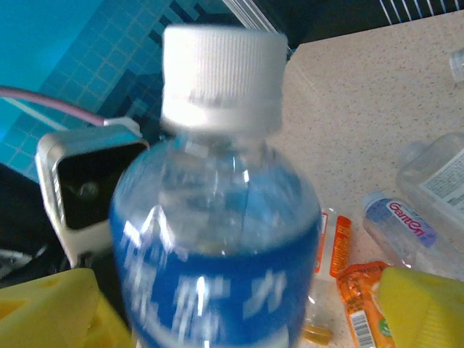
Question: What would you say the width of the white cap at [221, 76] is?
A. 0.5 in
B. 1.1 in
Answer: B.

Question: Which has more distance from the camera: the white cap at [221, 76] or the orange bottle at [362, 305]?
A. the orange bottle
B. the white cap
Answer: A.

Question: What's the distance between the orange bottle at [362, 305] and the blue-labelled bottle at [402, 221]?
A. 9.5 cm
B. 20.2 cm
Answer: A.

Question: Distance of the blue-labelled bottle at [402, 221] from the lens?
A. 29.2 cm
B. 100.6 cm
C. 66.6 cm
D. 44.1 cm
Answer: A.

